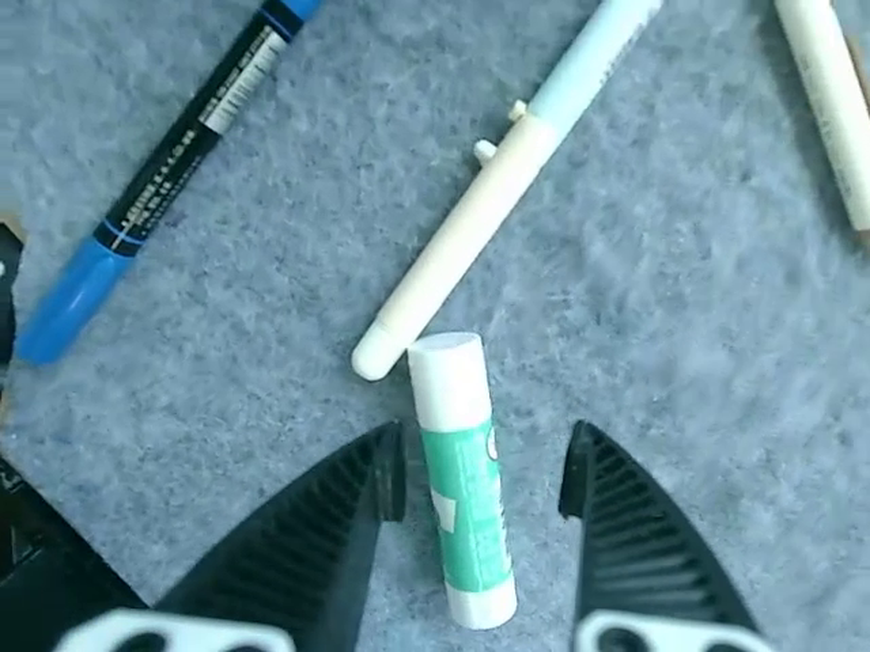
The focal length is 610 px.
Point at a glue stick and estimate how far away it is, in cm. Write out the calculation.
Position in the image: (462, 491)
Opposite edges: (429, 486), (499, 475)
Span in the image = √((499 − 429)² + (486 − 475)²) = 71 px
Physical span ≈ 1.9 cm
Depth = focal length × physical span / span in the image = 610 × 1.9 / 71 = 16.3 cm
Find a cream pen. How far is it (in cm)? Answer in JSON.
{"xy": [503, 178], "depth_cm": 15.2}
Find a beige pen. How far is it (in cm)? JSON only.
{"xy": [832, 110], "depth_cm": 15.1}
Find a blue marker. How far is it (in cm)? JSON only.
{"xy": [151, 178], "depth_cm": 15.0}
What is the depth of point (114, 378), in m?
0.173
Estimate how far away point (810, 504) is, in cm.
18.1
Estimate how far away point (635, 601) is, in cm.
8.1
